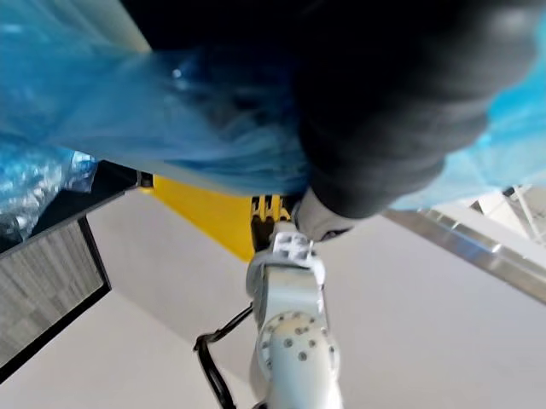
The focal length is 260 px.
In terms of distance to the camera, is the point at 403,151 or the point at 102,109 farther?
the point at 102,109

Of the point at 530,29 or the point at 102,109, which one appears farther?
the point at 102,109

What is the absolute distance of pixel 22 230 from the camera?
287mm

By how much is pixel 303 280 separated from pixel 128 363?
1146mm

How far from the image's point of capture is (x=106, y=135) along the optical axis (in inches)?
3.31

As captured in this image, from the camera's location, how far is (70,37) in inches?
2.36

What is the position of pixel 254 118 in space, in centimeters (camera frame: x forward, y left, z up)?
(6.9, 0.7, 2.5)

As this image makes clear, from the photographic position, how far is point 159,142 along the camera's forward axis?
0.084 metres

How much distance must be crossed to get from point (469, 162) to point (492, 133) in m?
0.020

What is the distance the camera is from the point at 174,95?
66 millimetres

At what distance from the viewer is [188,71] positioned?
6.4 cm

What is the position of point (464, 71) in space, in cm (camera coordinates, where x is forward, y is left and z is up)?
(3.8, -2.7, 2.1)

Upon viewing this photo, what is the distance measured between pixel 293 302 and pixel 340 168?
0.106 m

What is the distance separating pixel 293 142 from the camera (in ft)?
0.250

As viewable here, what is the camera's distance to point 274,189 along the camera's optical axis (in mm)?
96

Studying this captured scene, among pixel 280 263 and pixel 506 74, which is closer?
pixel 506 74

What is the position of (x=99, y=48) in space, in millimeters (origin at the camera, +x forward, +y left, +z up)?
(61, 43, 38)

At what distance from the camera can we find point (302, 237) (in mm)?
163

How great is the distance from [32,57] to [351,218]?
95mm

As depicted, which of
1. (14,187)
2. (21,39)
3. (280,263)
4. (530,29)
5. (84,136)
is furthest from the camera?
(14,187)

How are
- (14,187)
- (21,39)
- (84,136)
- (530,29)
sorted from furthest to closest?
(14,187) > (84,136) > (21,39) > (530,29)
